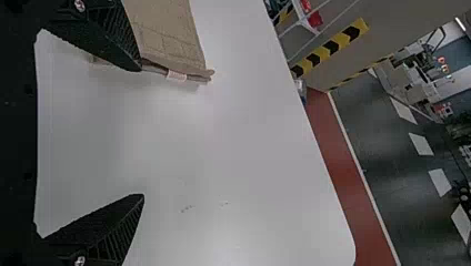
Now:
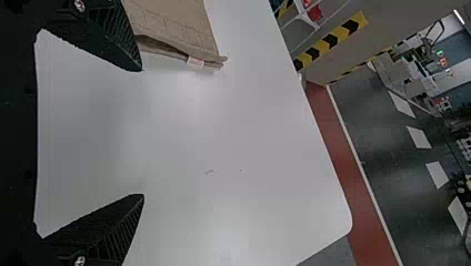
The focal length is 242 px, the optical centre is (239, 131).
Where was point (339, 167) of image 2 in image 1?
[340, 176]
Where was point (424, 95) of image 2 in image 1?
[426, 102]
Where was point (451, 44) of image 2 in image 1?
[452, 51]
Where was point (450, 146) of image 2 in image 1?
[453, 153]
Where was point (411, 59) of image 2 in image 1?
[412, 65]
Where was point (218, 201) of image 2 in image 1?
[196, 242]
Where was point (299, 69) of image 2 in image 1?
[299, 75]
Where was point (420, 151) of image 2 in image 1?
[422, 158]
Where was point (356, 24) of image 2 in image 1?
[357, 31]
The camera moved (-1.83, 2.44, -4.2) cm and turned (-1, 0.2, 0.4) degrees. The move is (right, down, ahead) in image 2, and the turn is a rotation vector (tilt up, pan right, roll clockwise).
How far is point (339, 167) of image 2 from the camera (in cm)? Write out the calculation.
Same point in image 1: (340, 176)
Lens distortion: small
With the camera's turn undone = (340, 176) rotated by (1, -0.2, -0.4) degrees = (339, 171)
Parallax in y = 171 - 167 = 4 px, too small to triangulate
Depth ≈ 238.1 cm
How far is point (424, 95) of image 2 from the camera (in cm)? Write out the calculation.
Same point in image 1: (426, 102)
Lens distortion: small
With the camera's turn undone = (426, 102) rotated by (1, -0.2, -0.4) degrees = (425, 96)
Parallax in x = 425 - 424 = 1 px, too small to triangulate
Depth ≈ 854.1 cm
